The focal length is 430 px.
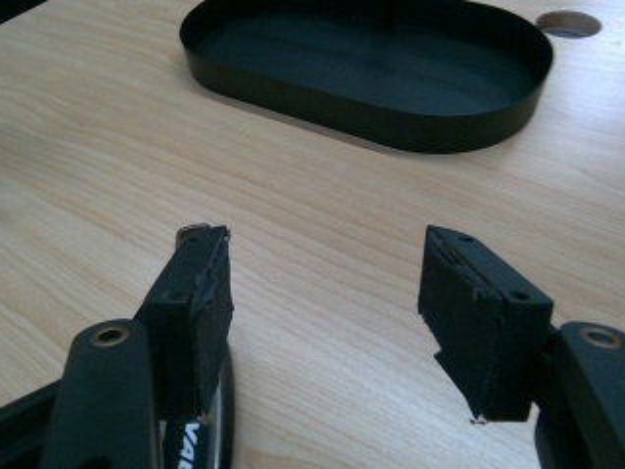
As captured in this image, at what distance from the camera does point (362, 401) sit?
186mm

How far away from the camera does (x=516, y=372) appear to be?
2.94 inches

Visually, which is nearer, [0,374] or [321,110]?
[0,374]

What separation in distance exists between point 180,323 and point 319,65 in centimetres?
32.7

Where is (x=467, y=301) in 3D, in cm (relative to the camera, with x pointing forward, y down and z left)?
(8.1, 1.3, -2.9)

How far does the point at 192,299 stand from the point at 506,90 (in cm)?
31.3

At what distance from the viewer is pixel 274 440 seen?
7.00 inches

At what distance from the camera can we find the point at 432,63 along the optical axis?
345mm

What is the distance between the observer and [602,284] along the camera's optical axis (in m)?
0.216

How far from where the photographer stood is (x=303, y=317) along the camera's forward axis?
0.213m

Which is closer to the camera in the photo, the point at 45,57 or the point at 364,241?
the point at 364,241

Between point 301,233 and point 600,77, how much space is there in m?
0.259

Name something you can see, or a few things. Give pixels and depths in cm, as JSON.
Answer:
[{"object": "key fob", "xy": [204, 430], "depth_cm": 16.5}, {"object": "tray", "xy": [385, 126], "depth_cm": 27.7}]

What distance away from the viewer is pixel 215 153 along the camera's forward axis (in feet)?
0.972

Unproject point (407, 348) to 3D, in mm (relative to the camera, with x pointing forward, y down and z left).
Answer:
(200, 53, -44)

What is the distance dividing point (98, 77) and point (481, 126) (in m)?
0.327

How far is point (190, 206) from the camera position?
0.266 metres
